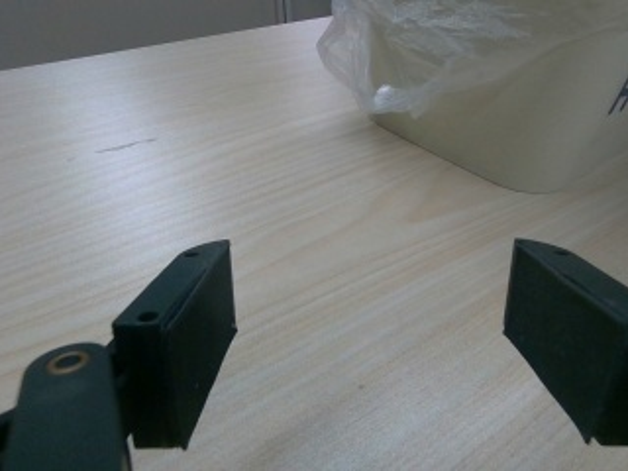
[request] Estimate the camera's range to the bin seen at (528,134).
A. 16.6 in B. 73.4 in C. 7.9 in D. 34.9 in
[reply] C.
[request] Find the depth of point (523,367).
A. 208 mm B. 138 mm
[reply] B.
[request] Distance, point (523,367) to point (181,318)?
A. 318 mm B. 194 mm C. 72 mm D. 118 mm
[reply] D.
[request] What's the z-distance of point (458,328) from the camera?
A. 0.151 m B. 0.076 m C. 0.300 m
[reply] A.
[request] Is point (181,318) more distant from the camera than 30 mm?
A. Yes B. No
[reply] A.
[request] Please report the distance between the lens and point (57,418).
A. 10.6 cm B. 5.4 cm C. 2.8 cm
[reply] B.
